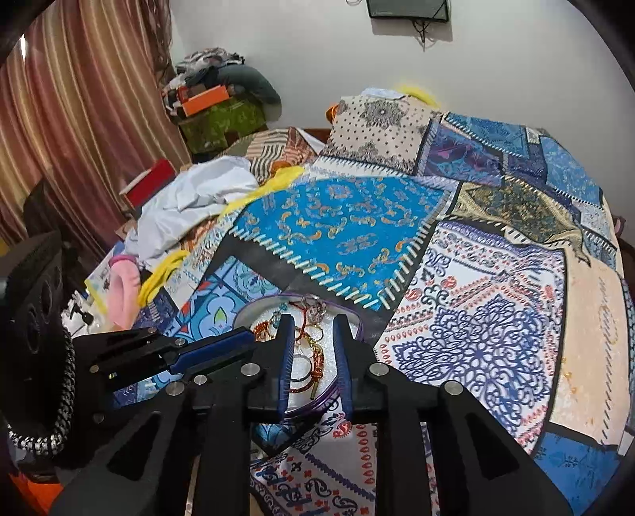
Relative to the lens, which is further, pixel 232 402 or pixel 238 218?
pixel 238 218

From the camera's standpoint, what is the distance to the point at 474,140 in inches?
17.40

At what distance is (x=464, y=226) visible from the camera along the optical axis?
0.24 m

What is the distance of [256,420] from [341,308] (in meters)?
0.13

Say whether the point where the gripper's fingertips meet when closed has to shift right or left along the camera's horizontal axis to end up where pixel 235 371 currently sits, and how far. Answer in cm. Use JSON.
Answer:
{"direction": "left", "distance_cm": 2.6}

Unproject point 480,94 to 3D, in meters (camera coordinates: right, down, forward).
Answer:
(0.877, -0.865, 0.799)

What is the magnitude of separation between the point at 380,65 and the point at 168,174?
123.0 cm

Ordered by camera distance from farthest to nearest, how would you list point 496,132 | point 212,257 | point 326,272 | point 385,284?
1. point 496,132
2. point 212,257
3. point 326,272
4. point 385,284

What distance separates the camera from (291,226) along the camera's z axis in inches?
10.79

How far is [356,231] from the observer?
0.887ft

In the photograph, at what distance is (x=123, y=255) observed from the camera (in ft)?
1.80

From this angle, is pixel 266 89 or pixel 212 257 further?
pixel 266 89

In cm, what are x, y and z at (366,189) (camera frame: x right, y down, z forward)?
(8.1, -10.3, 32.9)

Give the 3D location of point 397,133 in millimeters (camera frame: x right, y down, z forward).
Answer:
(190, -277, 450)

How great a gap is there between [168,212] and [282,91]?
1234 millimetres

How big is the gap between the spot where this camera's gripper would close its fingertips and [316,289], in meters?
0.11

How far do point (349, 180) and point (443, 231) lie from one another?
157mm

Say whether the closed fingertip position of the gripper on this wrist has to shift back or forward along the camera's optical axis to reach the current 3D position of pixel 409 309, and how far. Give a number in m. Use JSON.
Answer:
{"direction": "forward", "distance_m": 0.073}

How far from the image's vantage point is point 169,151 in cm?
139.7

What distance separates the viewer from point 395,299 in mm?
211

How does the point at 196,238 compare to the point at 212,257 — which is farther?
the point at 196,238

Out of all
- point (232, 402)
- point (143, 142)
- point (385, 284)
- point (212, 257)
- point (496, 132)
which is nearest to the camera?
point (232, 402)

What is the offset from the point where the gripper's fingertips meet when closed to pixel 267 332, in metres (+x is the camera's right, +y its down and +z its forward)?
(-0.035, 0.019, 0.060)

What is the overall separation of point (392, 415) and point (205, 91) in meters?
1.60

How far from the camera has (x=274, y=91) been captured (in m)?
1.31

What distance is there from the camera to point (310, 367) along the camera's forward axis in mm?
163

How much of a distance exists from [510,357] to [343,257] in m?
0.19
